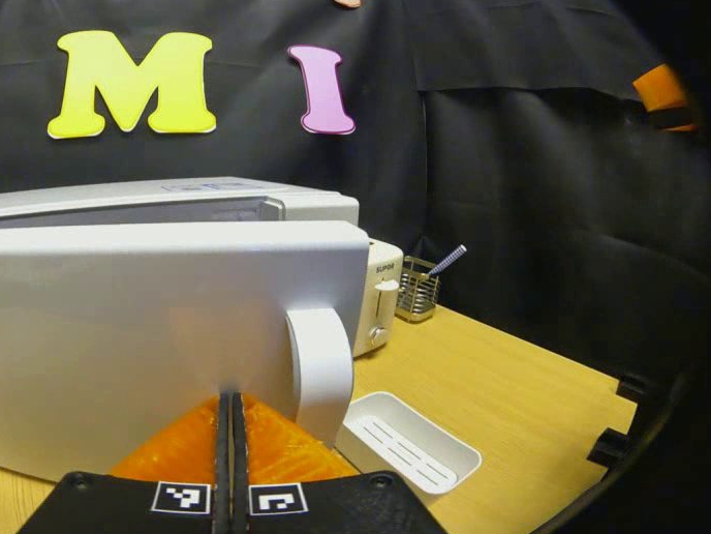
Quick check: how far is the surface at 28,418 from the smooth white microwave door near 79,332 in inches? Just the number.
3.1
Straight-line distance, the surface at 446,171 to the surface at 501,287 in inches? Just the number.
17.9
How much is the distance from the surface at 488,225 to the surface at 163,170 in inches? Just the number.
36.0
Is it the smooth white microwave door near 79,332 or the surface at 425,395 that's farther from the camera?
surface at 425,395
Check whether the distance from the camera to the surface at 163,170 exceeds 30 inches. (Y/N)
N
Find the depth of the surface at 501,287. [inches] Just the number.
41.0
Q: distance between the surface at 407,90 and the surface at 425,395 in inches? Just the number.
38.2
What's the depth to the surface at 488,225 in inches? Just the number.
38.7
